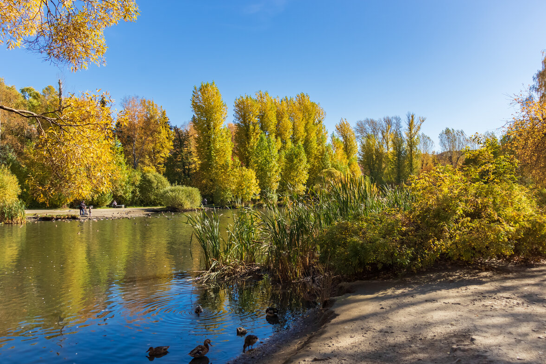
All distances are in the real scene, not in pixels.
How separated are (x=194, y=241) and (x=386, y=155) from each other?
42784 millimetres

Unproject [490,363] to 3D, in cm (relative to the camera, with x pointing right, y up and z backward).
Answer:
(198, -165, -303)

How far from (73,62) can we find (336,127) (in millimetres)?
52000

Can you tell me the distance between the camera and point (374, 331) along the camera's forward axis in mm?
4077

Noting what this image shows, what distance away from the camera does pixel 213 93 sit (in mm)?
38911

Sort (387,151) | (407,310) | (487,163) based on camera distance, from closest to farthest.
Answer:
(407,310) < (487,163) < (387,151)

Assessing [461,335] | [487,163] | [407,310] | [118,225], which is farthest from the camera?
[118,225]

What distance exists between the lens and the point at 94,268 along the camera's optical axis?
10.1m

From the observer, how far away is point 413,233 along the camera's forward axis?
6.22 m

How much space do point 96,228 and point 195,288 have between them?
15.7m

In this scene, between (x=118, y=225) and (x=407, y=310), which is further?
(x=118, y=225)

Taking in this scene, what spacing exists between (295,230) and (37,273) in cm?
766

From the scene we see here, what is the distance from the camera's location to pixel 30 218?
81.4 feet

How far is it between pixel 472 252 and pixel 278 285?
13.1 ft

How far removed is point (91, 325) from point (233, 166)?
31983 mm

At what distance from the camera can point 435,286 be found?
18.1 feet

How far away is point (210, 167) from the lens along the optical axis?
127 ft

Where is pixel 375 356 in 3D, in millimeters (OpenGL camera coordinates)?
(1073, -1826, -3498)

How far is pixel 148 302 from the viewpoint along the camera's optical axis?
6.91m

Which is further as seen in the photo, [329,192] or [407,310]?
[329,192]

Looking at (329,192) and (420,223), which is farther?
(329,192)

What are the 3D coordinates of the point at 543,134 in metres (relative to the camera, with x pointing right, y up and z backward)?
(7.82, 1.36, -9.61)

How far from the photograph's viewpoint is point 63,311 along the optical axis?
6.48 m
